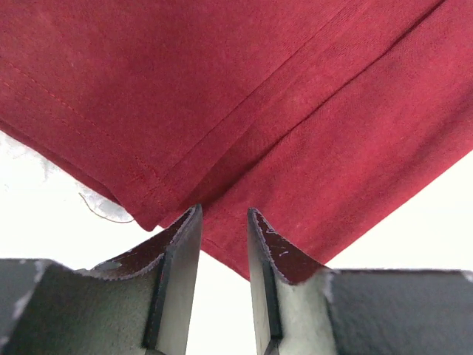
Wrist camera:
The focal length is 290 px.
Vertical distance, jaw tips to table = 1.7cm.
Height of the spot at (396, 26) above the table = 0.0cm.
